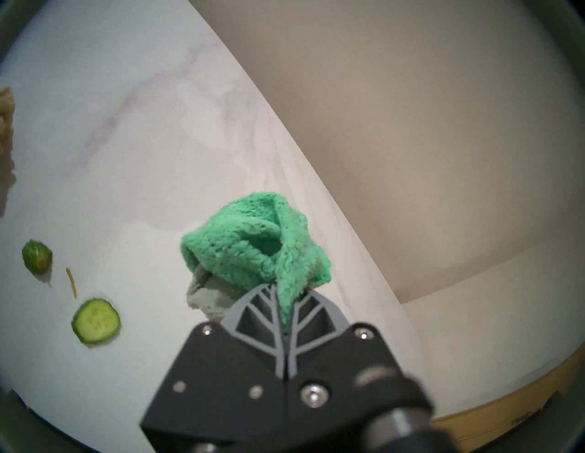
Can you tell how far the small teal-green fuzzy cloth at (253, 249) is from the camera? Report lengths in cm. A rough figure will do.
10 centimetres.
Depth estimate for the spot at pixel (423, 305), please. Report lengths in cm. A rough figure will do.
I'd say 102 centimetres.
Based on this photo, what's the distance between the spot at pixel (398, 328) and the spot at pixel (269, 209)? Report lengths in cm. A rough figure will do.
72 centimetres or so.
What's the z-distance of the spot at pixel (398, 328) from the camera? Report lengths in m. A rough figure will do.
Somewhere near 0.65 metres.
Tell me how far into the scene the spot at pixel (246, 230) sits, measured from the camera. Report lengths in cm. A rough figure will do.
Roughly 11 centimetres.
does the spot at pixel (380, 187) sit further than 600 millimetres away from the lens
yes
